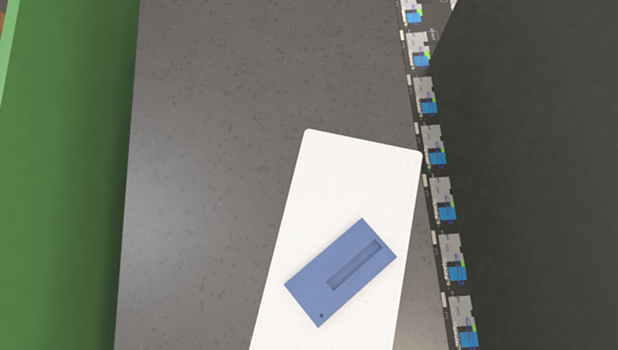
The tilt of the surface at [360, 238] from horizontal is 0 deg.
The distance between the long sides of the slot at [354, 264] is 2 centimeters.
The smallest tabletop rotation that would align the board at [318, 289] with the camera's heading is 54 deg.
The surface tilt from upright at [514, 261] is 0 deg.
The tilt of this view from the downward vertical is 18 deg.
